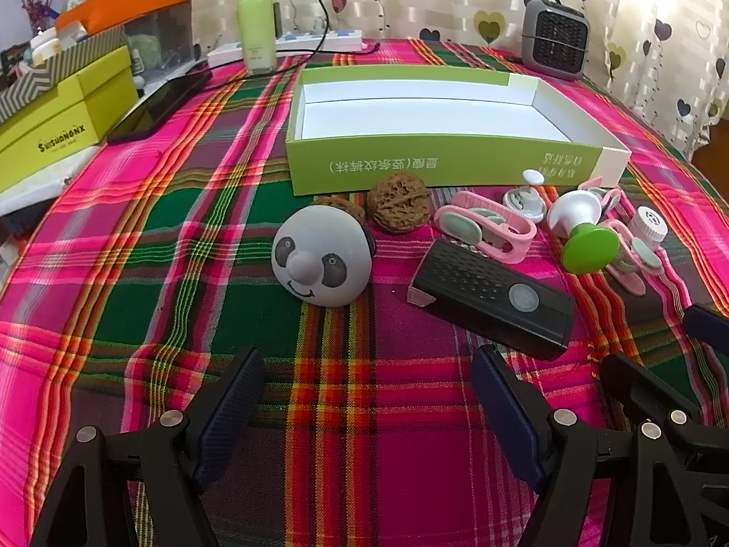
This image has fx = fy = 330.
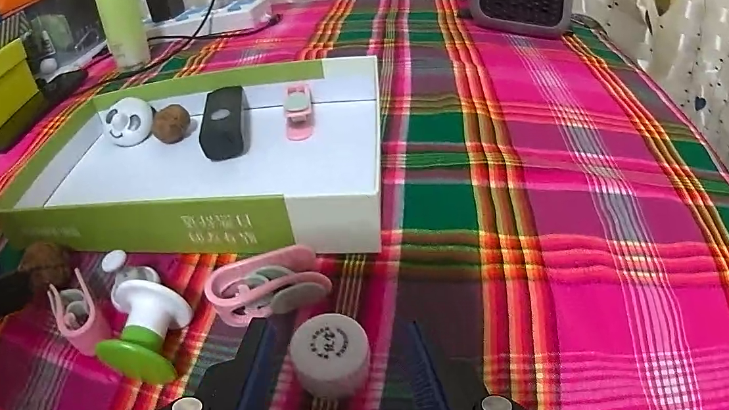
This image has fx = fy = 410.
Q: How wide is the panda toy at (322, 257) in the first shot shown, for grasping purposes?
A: 43 millimeters
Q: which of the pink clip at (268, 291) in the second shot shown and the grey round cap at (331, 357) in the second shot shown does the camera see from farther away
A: The pink clip
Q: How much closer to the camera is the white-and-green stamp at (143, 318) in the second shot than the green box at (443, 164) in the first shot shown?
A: 34 millimeters
